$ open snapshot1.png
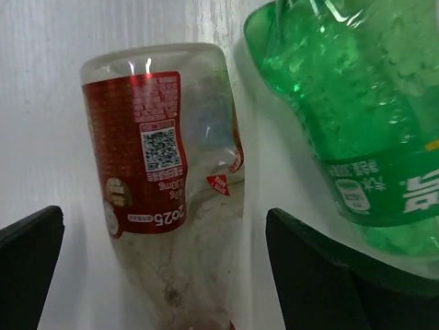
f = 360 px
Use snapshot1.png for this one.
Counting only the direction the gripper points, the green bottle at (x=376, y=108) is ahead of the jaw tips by 8 millimeters.
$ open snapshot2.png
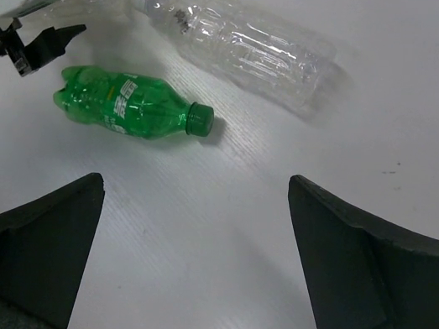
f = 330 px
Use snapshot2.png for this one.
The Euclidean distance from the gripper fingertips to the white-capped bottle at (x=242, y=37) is 230 millimeters.
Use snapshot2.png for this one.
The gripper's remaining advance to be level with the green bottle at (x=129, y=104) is 136 millimeters.
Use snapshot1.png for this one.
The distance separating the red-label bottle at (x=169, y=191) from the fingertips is 27 millimeters.
